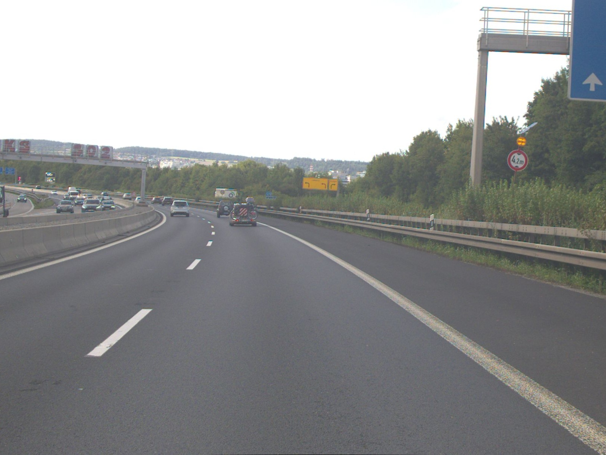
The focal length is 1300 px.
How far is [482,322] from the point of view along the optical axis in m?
17.3

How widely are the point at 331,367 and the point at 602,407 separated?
3113 mm

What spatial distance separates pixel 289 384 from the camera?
11.0m

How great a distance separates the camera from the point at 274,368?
12156mm

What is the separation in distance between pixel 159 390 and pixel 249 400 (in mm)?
906

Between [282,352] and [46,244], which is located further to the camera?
[46,244]

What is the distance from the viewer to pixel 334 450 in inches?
325

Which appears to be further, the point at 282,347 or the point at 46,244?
the point at 46,244

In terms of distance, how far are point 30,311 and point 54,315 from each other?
1.87ft

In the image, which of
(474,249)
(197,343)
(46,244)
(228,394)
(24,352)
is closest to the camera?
(228,394)

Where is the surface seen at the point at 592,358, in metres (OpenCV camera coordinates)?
(2.95, 1.33, 13.21)

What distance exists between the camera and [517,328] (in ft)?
54.1

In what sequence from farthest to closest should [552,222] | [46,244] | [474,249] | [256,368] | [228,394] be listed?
[474,249]
[46,244]
[552,222]
[256,368]
[228,394]

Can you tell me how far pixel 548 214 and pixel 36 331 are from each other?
19.2 meters

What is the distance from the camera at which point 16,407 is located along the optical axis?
384 inches

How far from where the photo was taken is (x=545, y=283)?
84.7 feet

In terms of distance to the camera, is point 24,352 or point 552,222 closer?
point 24,352

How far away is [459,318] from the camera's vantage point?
1778 centimetres

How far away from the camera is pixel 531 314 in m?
18.5

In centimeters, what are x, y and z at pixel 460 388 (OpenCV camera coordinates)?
(134, 136, 1103)

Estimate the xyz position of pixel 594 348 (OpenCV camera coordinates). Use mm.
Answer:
(3175, 1309, 14118)

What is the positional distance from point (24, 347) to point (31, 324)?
2.59 m

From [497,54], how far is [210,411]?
39.8 meters
